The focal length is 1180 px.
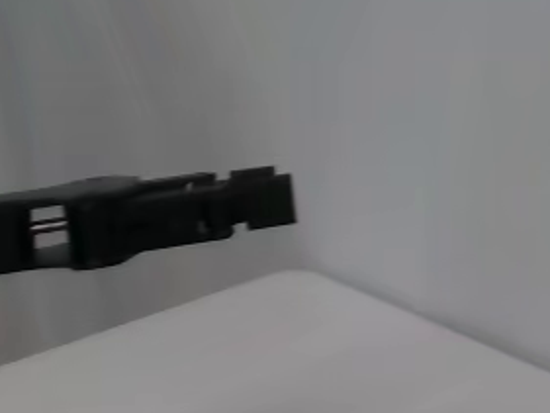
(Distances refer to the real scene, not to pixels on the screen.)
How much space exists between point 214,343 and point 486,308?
0.619 ft

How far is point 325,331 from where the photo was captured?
802 mm

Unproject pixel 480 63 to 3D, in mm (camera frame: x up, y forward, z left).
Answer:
(83, 676, -118)

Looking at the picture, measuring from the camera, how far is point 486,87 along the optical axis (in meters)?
0.678

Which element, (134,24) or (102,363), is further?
(134,24)

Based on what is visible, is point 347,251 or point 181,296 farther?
point 181,296

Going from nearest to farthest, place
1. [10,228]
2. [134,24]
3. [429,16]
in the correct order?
[10,228] → [429,16] → [134,24]

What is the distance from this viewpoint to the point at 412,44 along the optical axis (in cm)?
72.7

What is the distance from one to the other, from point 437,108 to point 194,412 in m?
0.234

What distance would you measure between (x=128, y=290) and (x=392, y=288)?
0.473m

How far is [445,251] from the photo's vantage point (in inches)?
30.01

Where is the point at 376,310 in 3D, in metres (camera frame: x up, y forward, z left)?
(-0.072, 0.825, -0.070)

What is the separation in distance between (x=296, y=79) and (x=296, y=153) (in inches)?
2.39

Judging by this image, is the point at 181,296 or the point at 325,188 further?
the point at 181,296

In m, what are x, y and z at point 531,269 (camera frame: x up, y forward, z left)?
(-0.038, 0.693, -0.151)

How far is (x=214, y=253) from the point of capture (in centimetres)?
104.9

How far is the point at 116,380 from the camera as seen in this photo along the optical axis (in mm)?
784

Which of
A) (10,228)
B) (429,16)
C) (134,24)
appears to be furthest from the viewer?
(134,24)

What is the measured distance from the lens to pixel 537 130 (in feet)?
2.135

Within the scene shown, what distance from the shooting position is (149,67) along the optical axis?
1053 millimetres

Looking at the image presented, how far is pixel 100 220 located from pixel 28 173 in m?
0.944

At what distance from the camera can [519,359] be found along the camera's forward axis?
728mm

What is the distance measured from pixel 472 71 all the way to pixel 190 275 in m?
0.483
